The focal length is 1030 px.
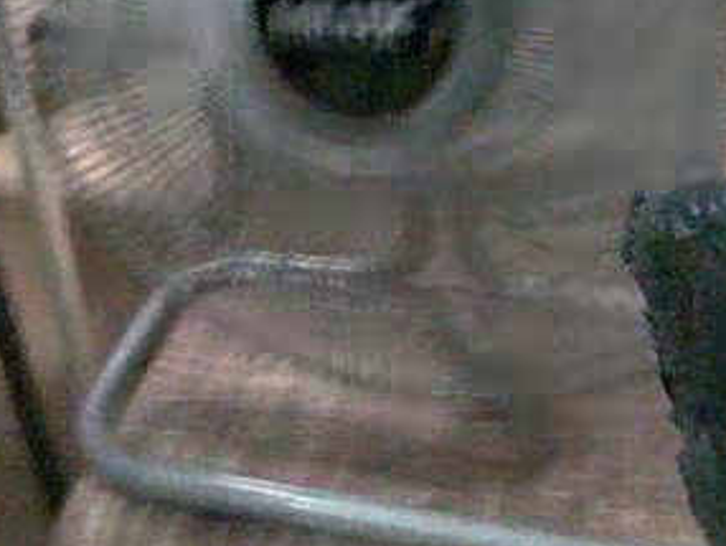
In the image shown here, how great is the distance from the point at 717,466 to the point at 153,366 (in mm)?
567

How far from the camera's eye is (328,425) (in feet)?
1.93

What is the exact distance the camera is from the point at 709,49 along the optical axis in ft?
1.34

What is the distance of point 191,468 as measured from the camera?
58.9cm

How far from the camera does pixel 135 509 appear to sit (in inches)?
23.48

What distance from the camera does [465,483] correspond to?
56.9 centimetres

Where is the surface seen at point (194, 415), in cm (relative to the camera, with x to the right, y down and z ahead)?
(-9.8, 8.1, 60.1)

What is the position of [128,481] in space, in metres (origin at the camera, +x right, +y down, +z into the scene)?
(-0.134, 0.117, 0.591)

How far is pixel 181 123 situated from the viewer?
47.8 cm

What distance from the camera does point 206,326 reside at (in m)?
0.65

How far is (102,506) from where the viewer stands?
600 millimetres

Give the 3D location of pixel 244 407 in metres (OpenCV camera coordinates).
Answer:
(-0.069, 0.076, 0.603)

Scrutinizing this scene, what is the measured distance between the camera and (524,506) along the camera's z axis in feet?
1.85
